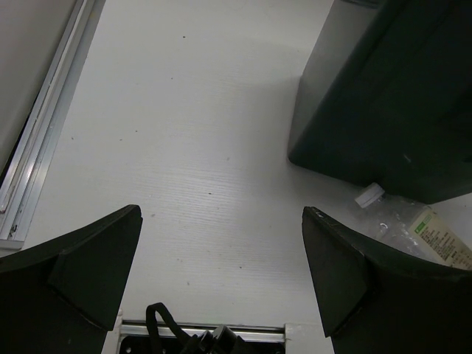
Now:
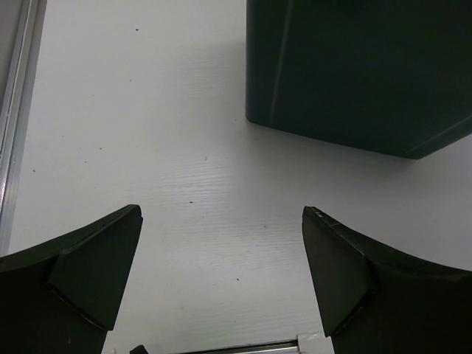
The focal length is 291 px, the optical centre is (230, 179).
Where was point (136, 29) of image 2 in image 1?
[183, 36]
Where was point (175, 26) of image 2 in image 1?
[217, 41]
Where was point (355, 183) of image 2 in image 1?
[351, 204]
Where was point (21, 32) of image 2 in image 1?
[78, 16]
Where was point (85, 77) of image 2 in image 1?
[132, 67]
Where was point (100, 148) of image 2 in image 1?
[136, 131]
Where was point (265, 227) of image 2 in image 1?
[270, 227]
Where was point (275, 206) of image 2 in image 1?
[281, 210]
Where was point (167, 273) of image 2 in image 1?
[179, 251]
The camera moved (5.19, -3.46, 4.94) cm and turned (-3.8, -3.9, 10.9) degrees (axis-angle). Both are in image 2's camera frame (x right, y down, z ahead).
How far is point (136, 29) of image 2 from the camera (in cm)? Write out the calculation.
Match in image 1: (183, 36)
Lens distortion: small
With the camera's turn undone = (183, 36) rotated by (3.8, 3.9, -10.9) degrees = (173, 23)
Disparity in x = 173 - 136 = 37 px
Pixels from centre = 173 - 230 = -57 px
Depth = (focal length * move right - pixels from centre * move ahead) / disparity = (291 * 5.19 - (-57) * 4.94) / 37 = (1510.29 - (-281.58)) / 37 = 1791.87 / 37 = 48.4 cm
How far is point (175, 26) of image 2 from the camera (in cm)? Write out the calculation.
Match in image 1: (217, 41)
Lens distortion: small
With the camera's turn undone = (217, 41) rotated by (3.8, 3.9, -10.9) degrees = (208, 21)
Disparity in x = 208 - 175 = 33 px
Pixels from centre = 208 - 230 = -22 px
Depth = (focal length * move right - pixels from centre * move ahead) / disparity = (291 * 5.19 - (-22) * 4.94) / 33 = (1510.29 - (-108.68)) / 33 = 1618.97 / 33 = 49.1 cm
